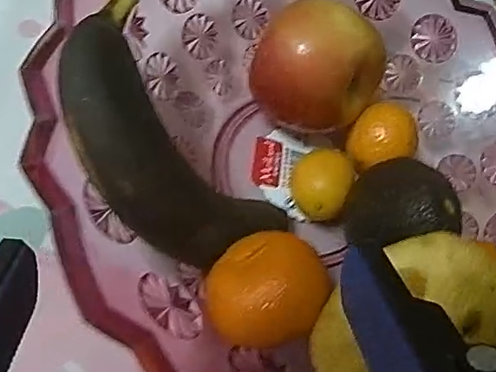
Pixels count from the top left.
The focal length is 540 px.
Input: To slide the red apple horizontally in the image until it touches the dark avocado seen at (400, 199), which way does the red apple move, right or left?
Output: Right
Input: Looking through the camera, which side of the dark avocado does the red apple sit on, left or right?
Output: Left
Input: If each object's y is its pixel distance from the top edge of the image, which is farther from zero, the dark avocado or the red apple?
Output: The dark avocado
